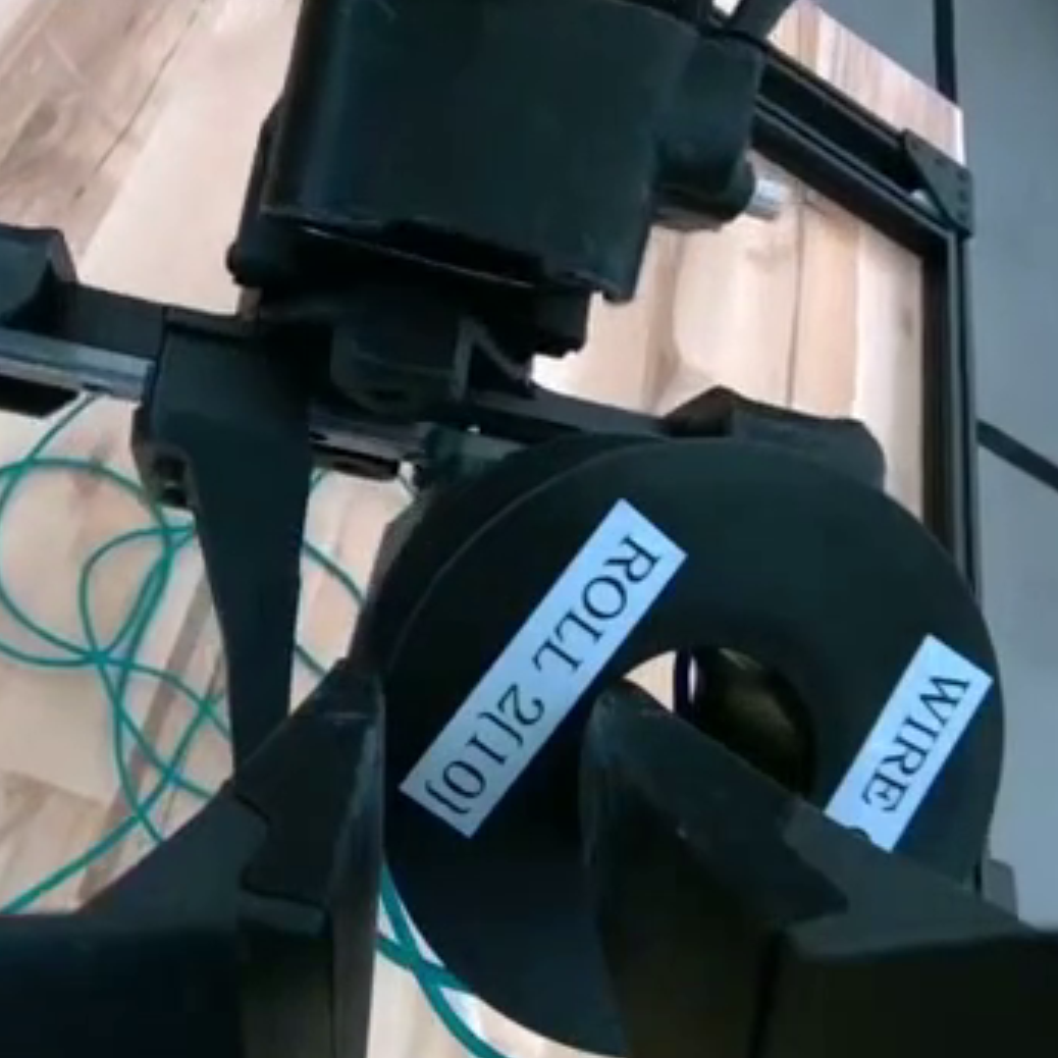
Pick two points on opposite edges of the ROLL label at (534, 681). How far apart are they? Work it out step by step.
Physical size ≈ 3.9 cm
Opposite edges: (433, 812), (655, 527)
Size in pixels = √((655 − 433)² + (812 − 527)²) = 361 px
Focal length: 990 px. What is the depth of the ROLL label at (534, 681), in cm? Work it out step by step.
Distance = focal length × physical size / size in pixels = 990 × 3.9 / 361 = 10.7 cm
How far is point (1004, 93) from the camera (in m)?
2.532
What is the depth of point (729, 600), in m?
0.109
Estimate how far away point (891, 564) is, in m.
0.111
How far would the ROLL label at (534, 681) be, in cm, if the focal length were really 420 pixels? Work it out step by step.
Distance = focal length × physical size / size in pixels = 420 × 3.9 / 361 = 4.5 cm
